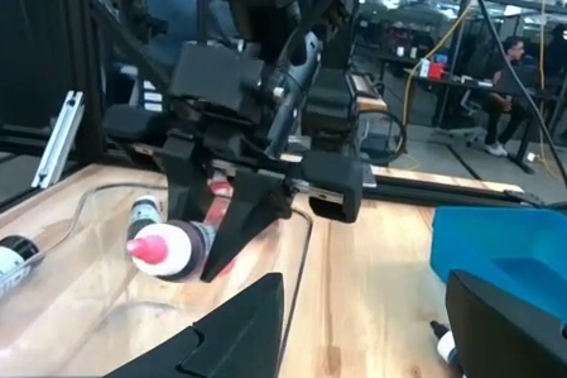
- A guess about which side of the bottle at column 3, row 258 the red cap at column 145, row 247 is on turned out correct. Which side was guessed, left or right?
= right
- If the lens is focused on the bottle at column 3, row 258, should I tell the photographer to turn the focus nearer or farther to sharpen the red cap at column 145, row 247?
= nearer
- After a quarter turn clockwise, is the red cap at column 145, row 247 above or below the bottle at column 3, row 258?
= below
